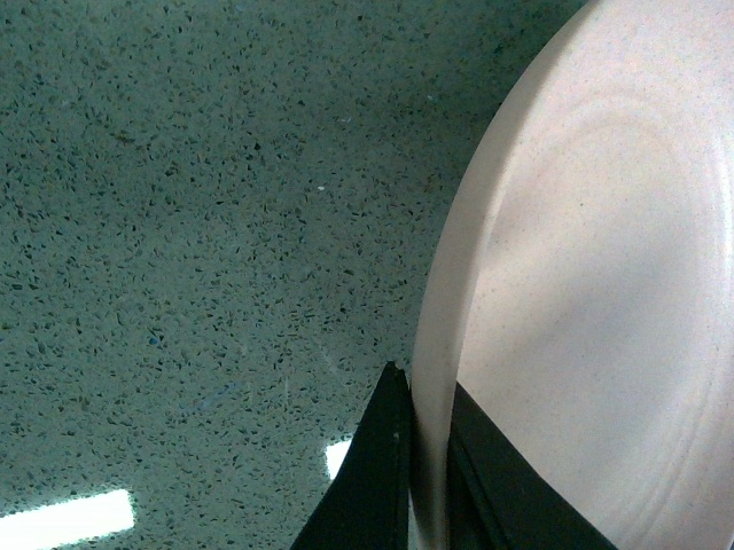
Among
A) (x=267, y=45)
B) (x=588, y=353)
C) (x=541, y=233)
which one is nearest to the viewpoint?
(x=541, y=233)

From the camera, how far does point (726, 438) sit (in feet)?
0.60

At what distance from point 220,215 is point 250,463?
0.11 m

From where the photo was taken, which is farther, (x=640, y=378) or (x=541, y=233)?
(x=640, y=378)

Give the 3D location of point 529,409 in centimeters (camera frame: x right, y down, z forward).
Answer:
(4.6, 3.6, 13.0)

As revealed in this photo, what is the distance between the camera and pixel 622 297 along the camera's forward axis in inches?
5.82

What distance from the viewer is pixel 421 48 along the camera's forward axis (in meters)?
0.20

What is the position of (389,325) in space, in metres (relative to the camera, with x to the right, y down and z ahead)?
(0.010, 0.020, 0.207)

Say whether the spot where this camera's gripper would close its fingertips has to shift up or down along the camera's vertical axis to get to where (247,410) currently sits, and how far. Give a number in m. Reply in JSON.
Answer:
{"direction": "down", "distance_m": 0.034}

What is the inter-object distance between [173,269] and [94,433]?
0.07m

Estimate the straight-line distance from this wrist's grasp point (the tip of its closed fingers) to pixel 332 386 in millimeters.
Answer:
107

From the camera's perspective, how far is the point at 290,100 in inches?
7.43

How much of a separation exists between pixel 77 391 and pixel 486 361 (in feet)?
0.52

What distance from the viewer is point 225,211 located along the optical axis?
18.6 cm

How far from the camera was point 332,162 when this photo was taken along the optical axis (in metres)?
0.20

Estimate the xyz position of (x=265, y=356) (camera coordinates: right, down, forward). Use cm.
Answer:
(-4.3, 3.2, 19.5)

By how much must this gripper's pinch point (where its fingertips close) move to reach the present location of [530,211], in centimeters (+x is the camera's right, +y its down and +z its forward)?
(3.3, -3.9, 1.5)

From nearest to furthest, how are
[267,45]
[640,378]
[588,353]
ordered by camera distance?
[588,353], [640,378], [267,45]

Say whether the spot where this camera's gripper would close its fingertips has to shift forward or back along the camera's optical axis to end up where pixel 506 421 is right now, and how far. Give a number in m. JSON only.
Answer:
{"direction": "forward", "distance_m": 0.023}

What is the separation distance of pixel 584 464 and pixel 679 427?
0.193 feet

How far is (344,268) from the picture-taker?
200 mm

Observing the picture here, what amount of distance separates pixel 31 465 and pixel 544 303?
0.20 meters

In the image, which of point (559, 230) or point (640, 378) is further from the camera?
point (640, 378)

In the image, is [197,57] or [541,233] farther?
[197,57]

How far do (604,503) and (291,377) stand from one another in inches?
5.04

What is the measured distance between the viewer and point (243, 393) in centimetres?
19.4

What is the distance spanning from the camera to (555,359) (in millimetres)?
133
